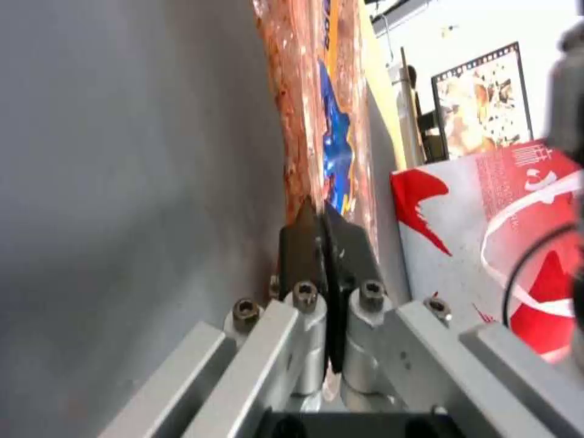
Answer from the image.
Find the distance between the tray seen at (304, 122) and the camera.
13.7 centimeters from the camera.

Please compare the spot at (83, 216) and the spot at (390, 24) and say which is nearer to the camera.
The spot at (83, 216) is in front.

What's the camera's distance to the spot at (35, 64)?
That's 7.9 centimeters.

